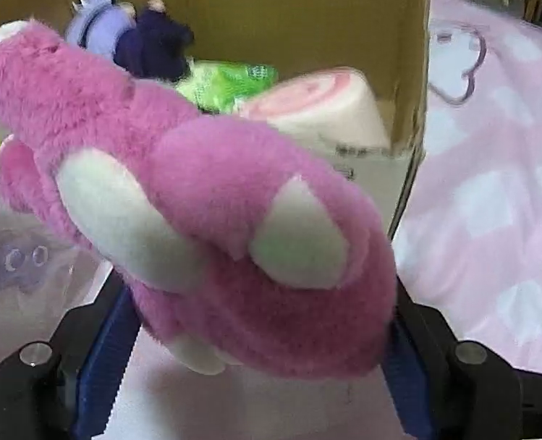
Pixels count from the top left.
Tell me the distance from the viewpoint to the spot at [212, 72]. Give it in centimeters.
27.0 centimeters
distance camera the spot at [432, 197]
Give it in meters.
0.254 meters
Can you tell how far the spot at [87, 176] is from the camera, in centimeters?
8.5 centimeters
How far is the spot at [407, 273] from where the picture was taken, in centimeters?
23.1 centimeters
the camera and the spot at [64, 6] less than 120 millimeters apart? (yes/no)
no
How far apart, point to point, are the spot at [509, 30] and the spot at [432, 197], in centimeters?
22.6 centimeters
